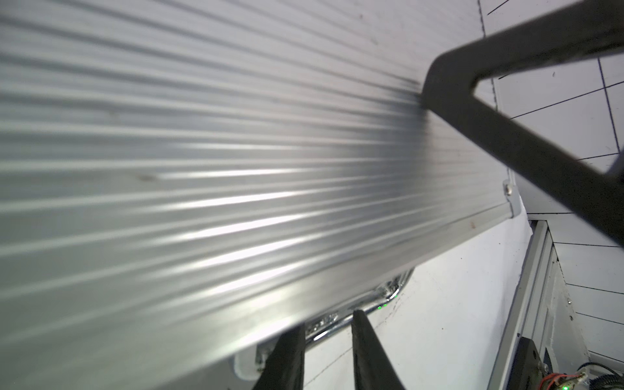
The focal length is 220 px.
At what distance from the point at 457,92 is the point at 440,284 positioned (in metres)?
0.160

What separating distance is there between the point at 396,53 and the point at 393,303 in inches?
5.29

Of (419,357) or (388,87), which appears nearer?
(388,87)

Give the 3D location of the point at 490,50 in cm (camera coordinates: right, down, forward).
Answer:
(4.9, -3.8, 6.1)

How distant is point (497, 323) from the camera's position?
235 mm

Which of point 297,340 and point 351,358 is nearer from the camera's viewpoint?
point 297,340

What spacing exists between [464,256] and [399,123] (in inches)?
7.60

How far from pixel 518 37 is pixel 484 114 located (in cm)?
1.8

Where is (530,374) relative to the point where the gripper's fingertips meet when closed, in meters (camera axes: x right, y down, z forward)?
(0.245, 0.144, 0.155)

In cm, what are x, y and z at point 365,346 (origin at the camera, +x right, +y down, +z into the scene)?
(1.6, 4.6, 7.1)

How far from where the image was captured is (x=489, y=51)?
61 millimetres

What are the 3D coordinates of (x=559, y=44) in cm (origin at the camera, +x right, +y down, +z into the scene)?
(6.0, -3.5, 5.3)

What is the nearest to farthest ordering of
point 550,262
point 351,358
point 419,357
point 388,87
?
1. point 388,87
2. point 351,358
3. point 419,357
4. point 550,262

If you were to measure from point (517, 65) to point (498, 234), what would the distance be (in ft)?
0.861

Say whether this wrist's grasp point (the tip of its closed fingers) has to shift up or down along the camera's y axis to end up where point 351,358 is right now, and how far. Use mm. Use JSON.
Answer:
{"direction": "down", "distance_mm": 34}

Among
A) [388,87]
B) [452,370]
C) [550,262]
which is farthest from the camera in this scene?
[550,262]

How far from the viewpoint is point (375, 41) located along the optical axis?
67mm

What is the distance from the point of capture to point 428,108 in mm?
76

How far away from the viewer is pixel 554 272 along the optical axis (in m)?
0.339

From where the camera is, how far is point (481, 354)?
0.209 meters

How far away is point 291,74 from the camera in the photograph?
0.051m

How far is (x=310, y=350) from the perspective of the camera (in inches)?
4.21

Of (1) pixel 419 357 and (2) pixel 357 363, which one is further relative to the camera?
(1) pixel 419 357

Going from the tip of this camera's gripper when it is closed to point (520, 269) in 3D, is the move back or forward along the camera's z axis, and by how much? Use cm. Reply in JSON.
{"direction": "forward", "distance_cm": 19.4}

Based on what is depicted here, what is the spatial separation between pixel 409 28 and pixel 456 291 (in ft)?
0.656

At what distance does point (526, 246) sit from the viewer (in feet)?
1.016

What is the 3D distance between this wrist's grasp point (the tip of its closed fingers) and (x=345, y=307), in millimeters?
31
